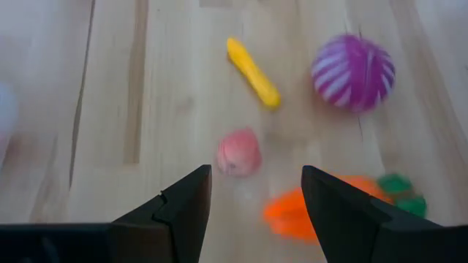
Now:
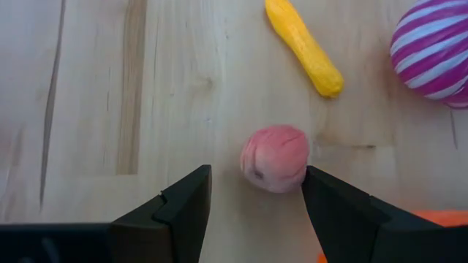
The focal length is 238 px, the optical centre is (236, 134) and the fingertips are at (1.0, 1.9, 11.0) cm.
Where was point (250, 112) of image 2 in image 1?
[218, 120]
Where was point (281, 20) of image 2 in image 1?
[236, 56]
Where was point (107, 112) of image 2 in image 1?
[118, 119]
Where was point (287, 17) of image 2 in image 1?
[240, 55]
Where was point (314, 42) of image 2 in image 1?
[259, 71]
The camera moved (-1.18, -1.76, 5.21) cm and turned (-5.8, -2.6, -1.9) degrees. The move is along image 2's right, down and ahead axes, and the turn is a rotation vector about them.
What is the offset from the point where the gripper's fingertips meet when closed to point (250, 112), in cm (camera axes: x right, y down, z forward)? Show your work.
In image 1: (218, 120)
Lens distortion: small
With the camera's turn undone = (218, 120) rotated by (5.8, 2.6, 1.9) degrees = (230, 95)
Parallax in x = 230 - 250 = -20 px
Pixels from centre = 230 - 236 = -6 px
Depth = (focal length · move right - pixels from centre · move ahead) / parallax = (238 · (-1.18) - (-6) · 5.21) / (-20) = (-280.84 - (-31.26)) / (-20) = -249.58 / (-20) = 12.5 cm
Right of the camera = (x - centre x) · depth / focal length = (250 - 236) · 12.5 / 238 = 0.7 cm
Down from the camera = (y - centre y) · depth / focal length = (112 - 134) · 12.5 / 238 = -1.2 cm
Offset = (right, down, depth) - fingertips = (0.7, -1.2, 12.5) - (1.0, 1.9, 11.0) = (-0.3, -3.1, 1.5) cm
Between the fingers? no
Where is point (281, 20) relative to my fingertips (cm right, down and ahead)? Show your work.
In image 1: (236, 56)
Lens distortion: small
With the camera's turn undone = (236, 56) rotated by (5.8, 2.6, 1.9) degrees = (250, 28)
Parallax in x = 250 - 281 = -31 px
Pixels from centre = 250 - 236 = 14 px
Depth = (focal length · move right - pixels from centre · move ahead) / parallax = (238 · (-1.18) - 14 · 5.21) / (-31) = (-280.84 - 72.94) / (-31) = -353.78 / (-31) = 11.4 cm
Right of the camera = (x - centre x) · depth / focal length = (281 - 236) · 11.4 / 238 = 2.2 cm
Down from the camera = (y - centre y) · depth / focal length = (20 - 134) · 11.4 / 238 = -5.5 cm
Offset = (right, down, depth) - fingertips = (2.2, -5.5, 11.4) - (1.0, 1.9, 11.0) = (1.2, -7.4, 0.4) cm
Between the fingers? no
